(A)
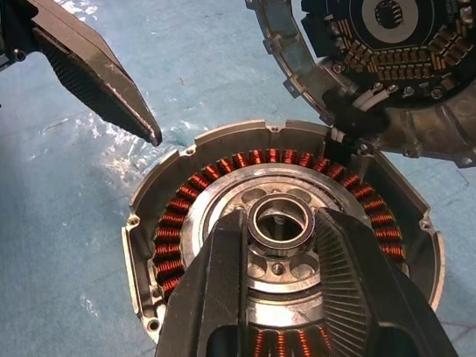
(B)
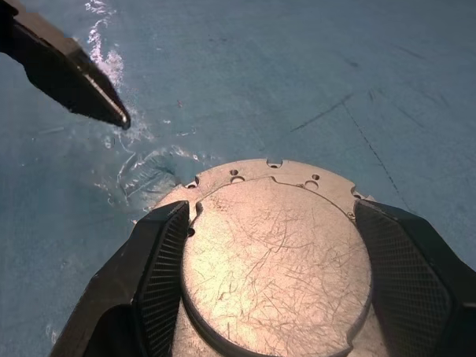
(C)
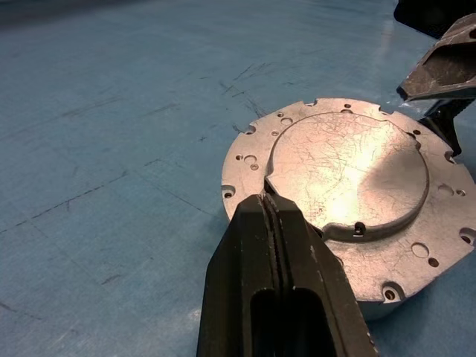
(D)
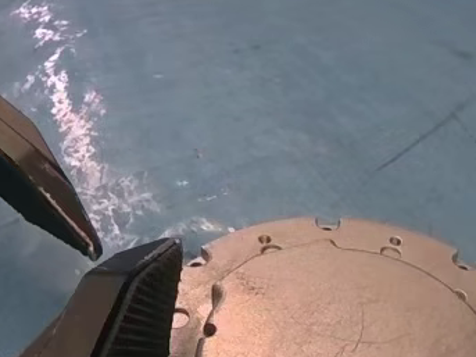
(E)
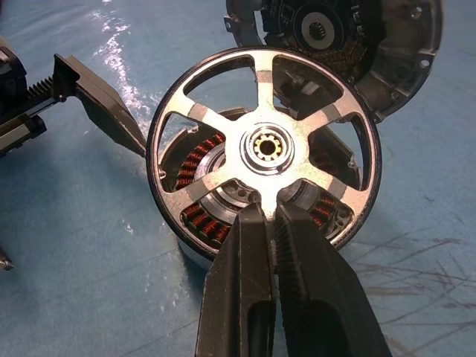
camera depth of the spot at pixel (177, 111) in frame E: 10.1 centimeters
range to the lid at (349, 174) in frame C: 11.0 centimeters
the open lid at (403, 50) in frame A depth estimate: 9.0 centimeters
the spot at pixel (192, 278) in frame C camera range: 12.2 centimeters
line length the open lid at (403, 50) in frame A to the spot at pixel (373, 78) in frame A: 1.4 centimeters
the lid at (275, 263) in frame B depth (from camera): 8.7 centimeters
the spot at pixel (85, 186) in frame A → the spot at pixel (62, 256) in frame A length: 3.6 centimeters
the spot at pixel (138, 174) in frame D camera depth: 21.3 centimeters
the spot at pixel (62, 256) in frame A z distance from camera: 13.8 centimeters
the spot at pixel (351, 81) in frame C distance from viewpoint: 26.6 centimeters
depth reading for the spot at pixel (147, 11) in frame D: 32.1 centimeters
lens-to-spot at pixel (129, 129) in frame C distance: 19.9 centimeters
